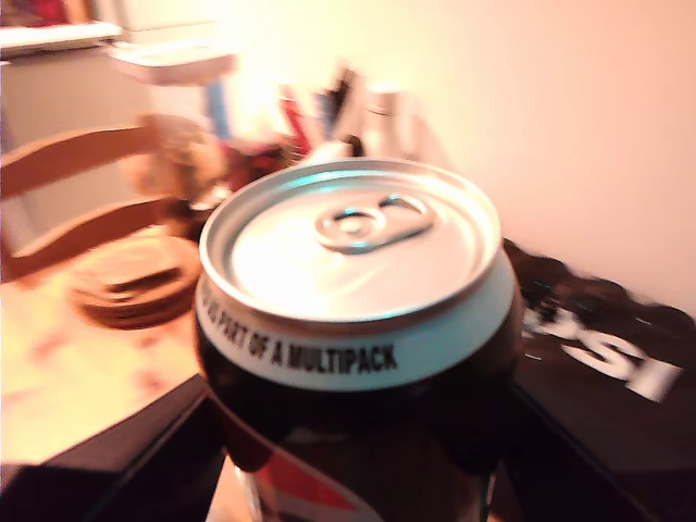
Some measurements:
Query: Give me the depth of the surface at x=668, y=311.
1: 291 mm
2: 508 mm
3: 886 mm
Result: 2
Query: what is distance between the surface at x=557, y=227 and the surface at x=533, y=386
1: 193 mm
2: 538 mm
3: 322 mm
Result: 2
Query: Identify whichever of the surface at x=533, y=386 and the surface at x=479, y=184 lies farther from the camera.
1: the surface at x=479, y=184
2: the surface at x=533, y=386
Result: 1
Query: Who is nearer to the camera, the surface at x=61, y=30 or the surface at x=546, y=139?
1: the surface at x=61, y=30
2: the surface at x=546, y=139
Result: 2
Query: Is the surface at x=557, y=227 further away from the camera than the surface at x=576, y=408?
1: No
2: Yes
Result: 2
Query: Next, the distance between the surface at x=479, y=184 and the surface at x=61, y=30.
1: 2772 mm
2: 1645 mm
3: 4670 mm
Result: 2
